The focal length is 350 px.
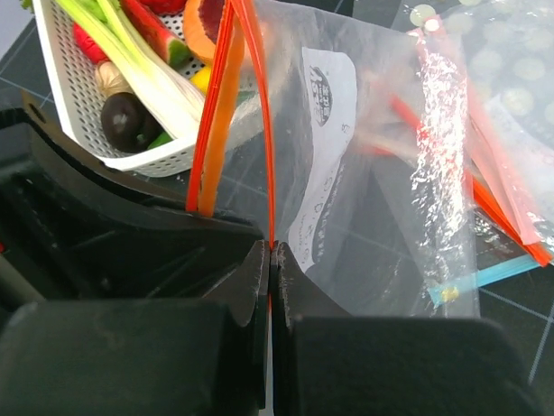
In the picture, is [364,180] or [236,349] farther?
[364,180]

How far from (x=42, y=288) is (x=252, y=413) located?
7.5 cm

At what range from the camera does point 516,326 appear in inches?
11.86

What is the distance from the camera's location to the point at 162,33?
37.2 cm

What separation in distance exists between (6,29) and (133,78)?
352 mm

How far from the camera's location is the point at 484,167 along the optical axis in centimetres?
33.3

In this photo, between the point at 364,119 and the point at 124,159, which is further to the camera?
the point at 364,119

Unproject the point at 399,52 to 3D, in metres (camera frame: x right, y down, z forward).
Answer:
(0.132, -0.168, 0.381)

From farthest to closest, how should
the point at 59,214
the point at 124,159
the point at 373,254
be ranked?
1. the point at 373,254
2. the point at 124,159
3. the point at 59,214

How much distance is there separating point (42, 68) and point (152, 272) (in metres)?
0.501

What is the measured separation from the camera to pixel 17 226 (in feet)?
0.310

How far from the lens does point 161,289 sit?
151 millimetres

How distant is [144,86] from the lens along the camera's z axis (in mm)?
350

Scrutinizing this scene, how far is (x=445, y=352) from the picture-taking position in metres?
0.032

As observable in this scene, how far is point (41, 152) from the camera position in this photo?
100 mm

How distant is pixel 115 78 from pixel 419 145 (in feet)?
1.139

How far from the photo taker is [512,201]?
1.024ft

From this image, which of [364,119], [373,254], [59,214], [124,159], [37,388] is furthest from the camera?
[364,119]

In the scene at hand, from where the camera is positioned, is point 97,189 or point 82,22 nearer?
point 97,189

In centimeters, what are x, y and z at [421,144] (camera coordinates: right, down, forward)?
(14.6, -6.4, 35.6)

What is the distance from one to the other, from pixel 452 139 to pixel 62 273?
0.351m

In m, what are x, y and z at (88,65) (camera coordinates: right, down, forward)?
(-0.236, -0.179, 0.440)

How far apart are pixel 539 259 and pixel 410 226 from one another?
0.351ft
